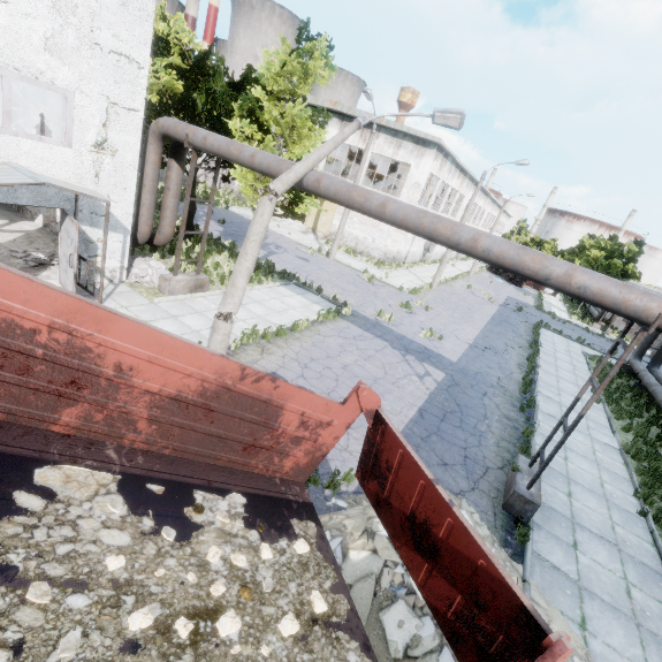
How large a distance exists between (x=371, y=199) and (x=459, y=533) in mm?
7124

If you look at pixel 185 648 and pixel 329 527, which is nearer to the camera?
pixel 185 648

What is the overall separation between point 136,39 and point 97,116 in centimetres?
227

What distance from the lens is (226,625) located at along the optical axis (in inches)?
114

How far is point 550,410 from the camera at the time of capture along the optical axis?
1449cm

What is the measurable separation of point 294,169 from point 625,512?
12458mm

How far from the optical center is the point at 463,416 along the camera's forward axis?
38.7 ft

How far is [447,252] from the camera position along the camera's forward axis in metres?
28.1

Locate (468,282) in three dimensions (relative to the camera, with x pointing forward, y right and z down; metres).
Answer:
(38.54, 14.34, -5.05)

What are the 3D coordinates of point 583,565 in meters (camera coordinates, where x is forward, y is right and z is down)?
(7.59, 5.25, 4.89)

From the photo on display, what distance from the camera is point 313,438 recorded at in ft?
16.2

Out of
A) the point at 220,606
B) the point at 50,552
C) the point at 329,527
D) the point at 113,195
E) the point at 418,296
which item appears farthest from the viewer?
the point at 418,296

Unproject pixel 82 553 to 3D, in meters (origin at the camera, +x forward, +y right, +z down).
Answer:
(2.73, -1.86, 1.66)

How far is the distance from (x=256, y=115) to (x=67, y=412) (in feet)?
47.8

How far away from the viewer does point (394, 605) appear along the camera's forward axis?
4842 millimetres

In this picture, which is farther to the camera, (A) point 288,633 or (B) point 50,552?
(A) point 288,633

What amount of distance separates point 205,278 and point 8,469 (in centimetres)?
1145

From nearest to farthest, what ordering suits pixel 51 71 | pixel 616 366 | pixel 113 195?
pixel 616 366, pixel 51 71, pixel 113 195

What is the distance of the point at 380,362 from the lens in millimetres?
13497

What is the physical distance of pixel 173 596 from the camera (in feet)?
9.42

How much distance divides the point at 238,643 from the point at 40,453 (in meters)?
2.32

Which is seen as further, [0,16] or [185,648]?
[0,16]

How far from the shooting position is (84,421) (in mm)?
3564
